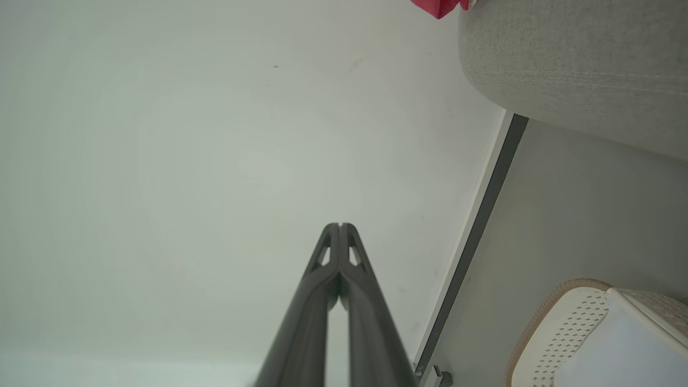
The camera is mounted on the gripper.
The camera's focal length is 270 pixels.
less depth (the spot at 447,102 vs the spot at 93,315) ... The spot at 447,102
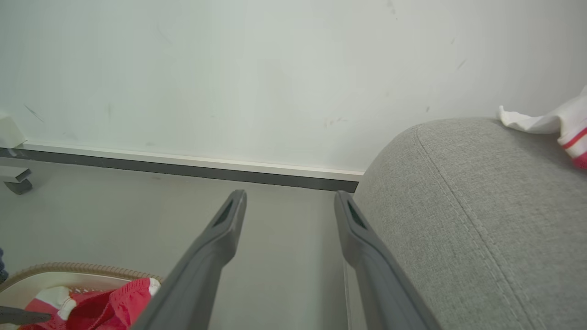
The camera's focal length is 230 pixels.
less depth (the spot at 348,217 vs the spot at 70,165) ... The spot at 348,217
